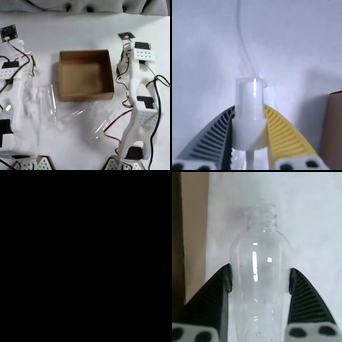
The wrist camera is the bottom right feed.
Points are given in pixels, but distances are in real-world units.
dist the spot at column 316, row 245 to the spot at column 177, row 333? 112 millimetres
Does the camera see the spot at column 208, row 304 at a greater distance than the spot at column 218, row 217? No
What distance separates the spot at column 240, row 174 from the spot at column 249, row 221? 33 millimetres
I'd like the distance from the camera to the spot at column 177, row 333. 75 millimetres
